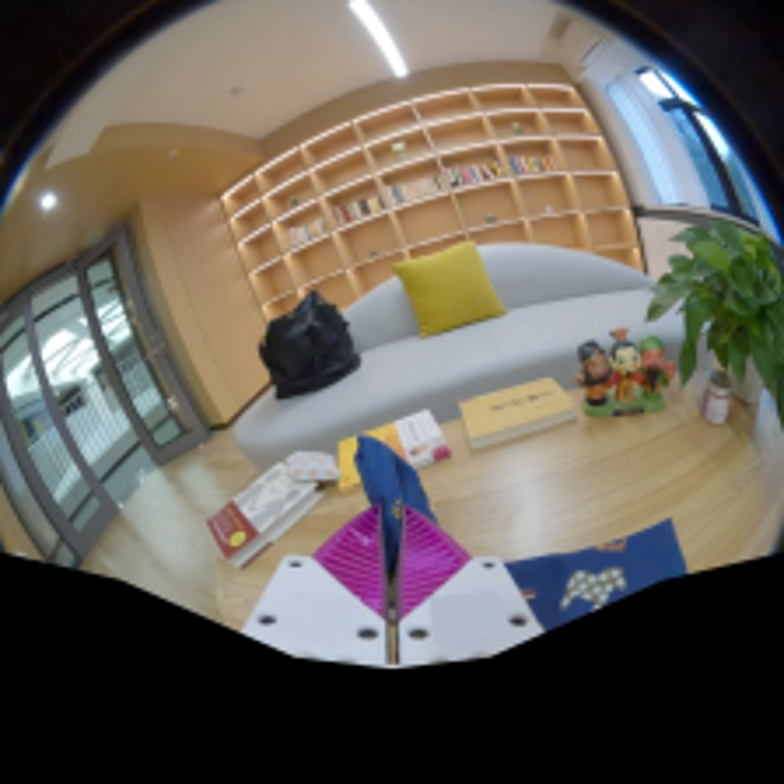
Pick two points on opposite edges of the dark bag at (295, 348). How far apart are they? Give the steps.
True span ≈ 34.2 cm
Edge pixels: (263, 362), (344, 328)
Apparent span = √((344 - 263)² + (362 - 328)²) = 88 px
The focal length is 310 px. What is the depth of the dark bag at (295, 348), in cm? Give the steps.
Depth = focal length × true span / apparent span = 310 × 34.2 / 88 = 120.5 cm
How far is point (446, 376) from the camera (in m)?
0.925
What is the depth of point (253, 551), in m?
0.415
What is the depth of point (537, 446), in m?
0.456
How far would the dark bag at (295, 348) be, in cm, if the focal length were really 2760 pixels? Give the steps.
Depth = focal length × true span / apparent span = 2760 × 34.2 / 88 = 1072.6 cm
